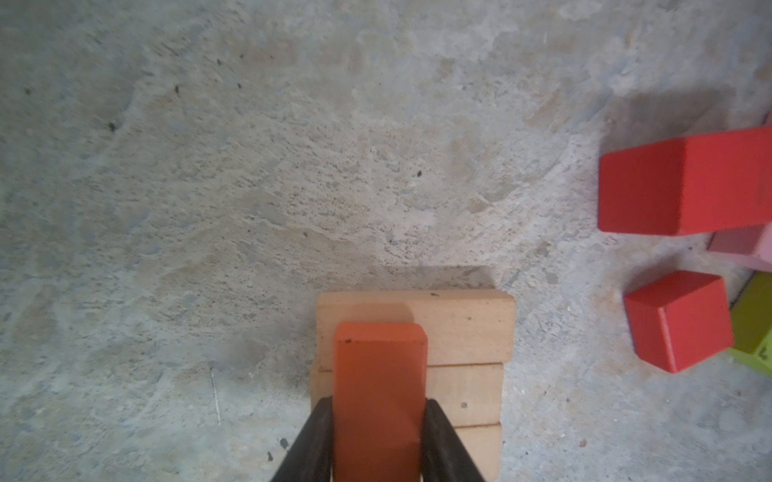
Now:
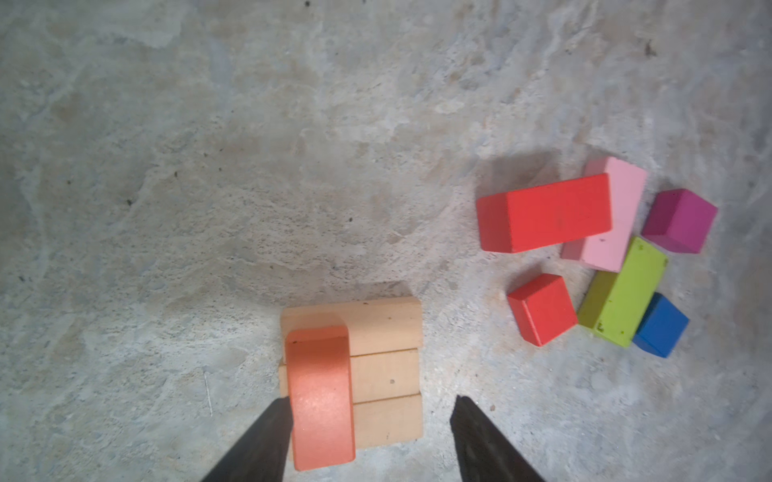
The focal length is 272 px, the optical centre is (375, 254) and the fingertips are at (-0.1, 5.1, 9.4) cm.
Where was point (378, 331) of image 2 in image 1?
[452, 335]
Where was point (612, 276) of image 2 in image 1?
out of view
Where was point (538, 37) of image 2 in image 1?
out of view
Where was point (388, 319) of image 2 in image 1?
[466, 320]
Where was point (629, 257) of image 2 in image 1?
out of view
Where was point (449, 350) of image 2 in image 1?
[535, 365]
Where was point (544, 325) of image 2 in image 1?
[685, 345]
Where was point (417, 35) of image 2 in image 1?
out of view
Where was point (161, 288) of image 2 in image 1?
[156, 252]
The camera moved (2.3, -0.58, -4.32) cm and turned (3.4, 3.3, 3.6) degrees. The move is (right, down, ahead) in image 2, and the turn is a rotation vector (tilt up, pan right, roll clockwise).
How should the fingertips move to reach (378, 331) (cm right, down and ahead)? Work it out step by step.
Match in image 1: (452, 335)
Lens distortion: small
Corrected for the turn = (452, 335) rotated by (-3.4, -3.3, -3.6) degrees = (442, 347)
Disparity in x = 442 - 378 = 64 px
Pixels from centre = 442 - 375 = 67 px
Depth = (focal length × move right - pixels from centre × move ahead) / disparity = (272 × 2.3 - 67 × (-4.32)) / 64 = (625.6 - (-289.44)) / 64 = 915.04 / 64 = 14.3 cm
Right of the camera ≈ 0.2 cm
Down from the camera ≈ 3.8 cm
Offset = (right, down, depth) - fingertips = (0.2, 3.8, 14.3) - (-0.1, 5.1, 9.4) = (0.3, -1.3, 4.9) cm
Between the fingers? no
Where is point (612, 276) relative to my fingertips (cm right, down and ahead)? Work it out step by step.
Match in image 1: out of view, so can't triangulate
Depth ≈ 16.7 cm
Right of the camera ≈ 14.7 cm
Down from the camera ≈ 1.3 cm
Offset = (right, down, depth) - fingertips = (14.7, 1.3, 16.7) - (-0.1, 5.1, 9.4) = (14.8, -3.8, 7.3) cm
Between the fingers? no
